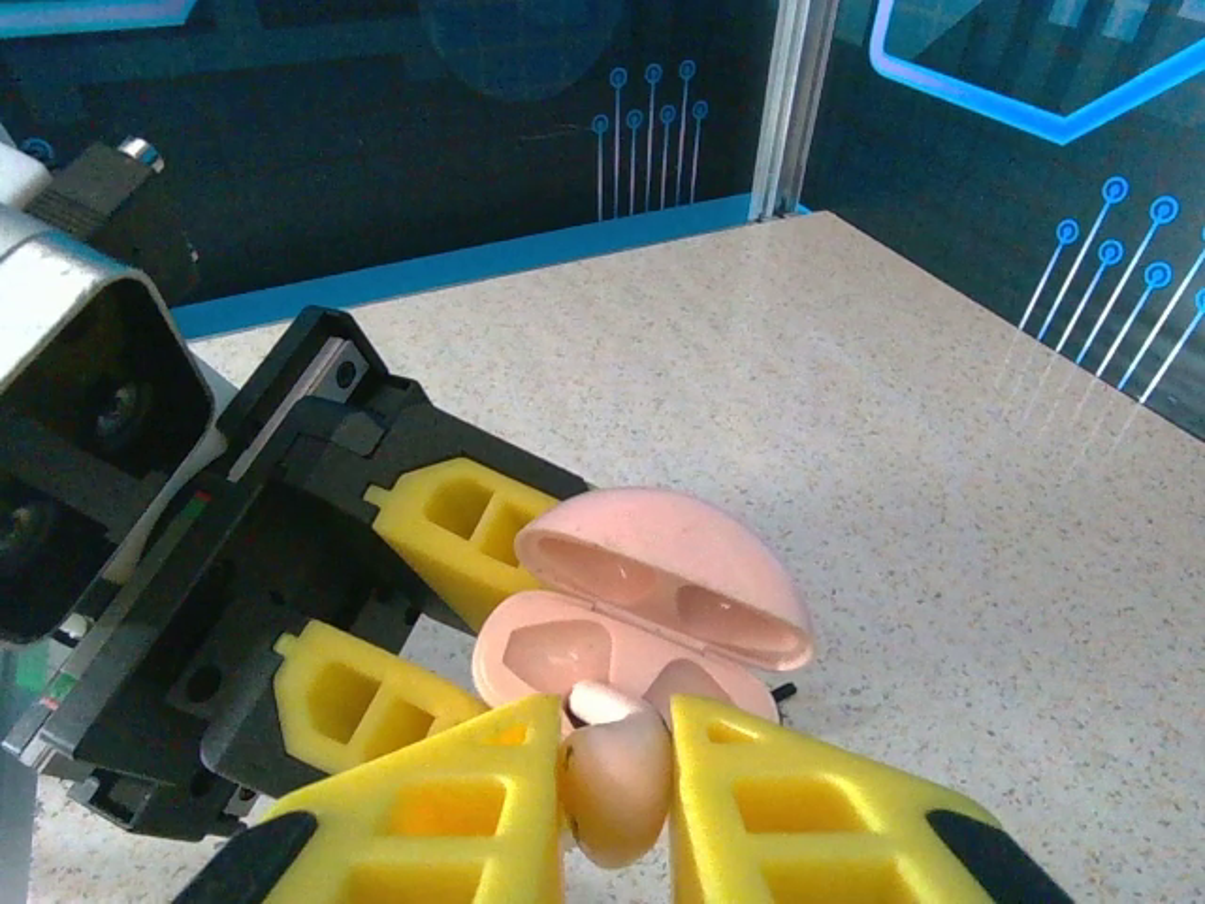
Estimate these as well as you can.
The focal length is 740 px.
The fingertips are 23.4 cm off the table.
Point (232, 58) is 17.3 cm above the table.
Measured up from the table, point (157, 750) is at 20.4 cm.
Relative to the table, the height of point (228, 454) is 23.2 cm.
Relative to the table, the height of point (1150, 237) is 10.4 cm.
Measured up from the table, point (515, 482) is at 23.0 cm.
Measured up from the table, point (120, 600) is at 22.3 cm.
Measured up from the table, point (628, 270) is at 0.0 cm.
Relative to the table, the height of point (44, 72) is 17.4 cm.
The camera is 32.2 cm above the table.
